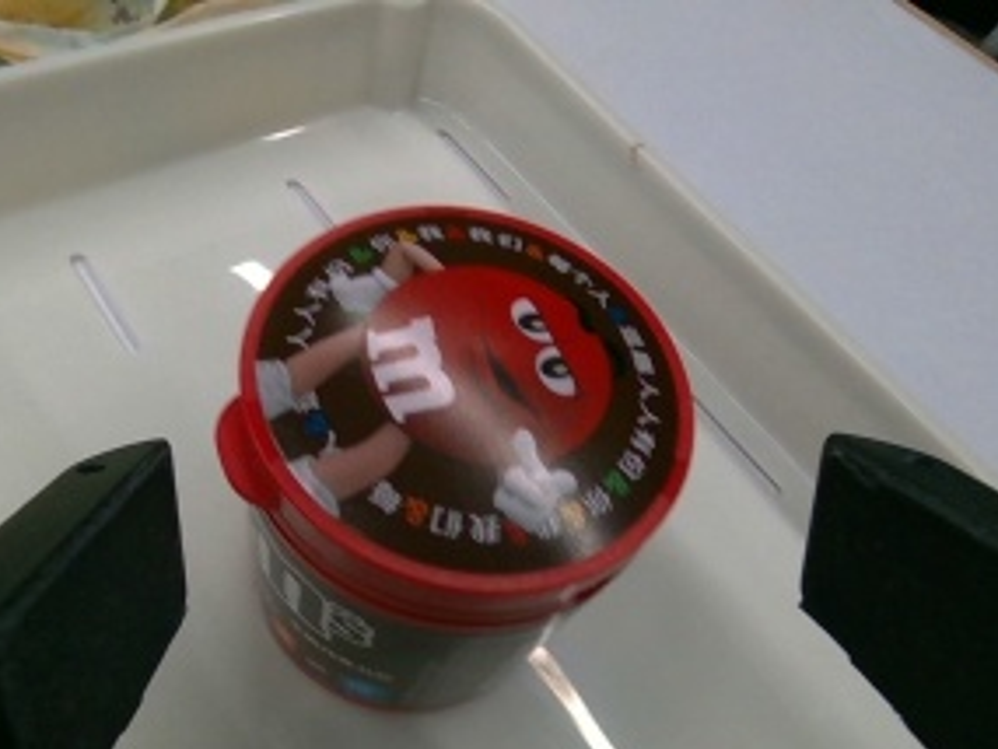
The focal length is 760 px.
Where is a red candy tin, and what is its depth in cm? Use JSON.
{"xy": [460, 418], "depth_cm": 10.0}
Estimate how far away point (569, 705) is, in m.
0.162
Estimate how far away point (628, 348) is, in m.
0.112
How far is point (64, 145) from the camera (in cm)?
19.2
